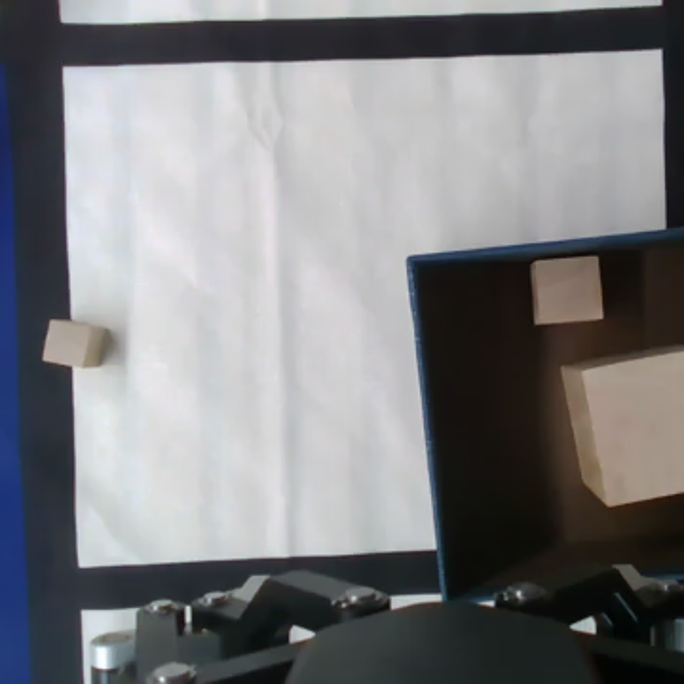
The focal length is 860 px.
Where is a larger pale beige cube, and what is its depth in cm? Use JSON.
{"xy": [645, 398], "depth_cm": 36.4}
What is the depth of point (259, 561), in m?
0.422
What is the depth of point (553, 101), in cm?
42.7
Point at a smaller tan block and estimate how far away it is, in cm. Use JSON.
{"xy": [75, 348], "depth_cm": 40.5}
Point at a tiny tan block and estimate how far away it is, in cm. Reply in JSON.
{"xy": [569, 297], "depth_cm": 39.6}
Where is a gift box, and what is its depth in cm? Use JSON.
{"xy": [525, 525], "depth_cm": 42.0}
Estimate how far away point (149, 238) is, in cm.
42.2
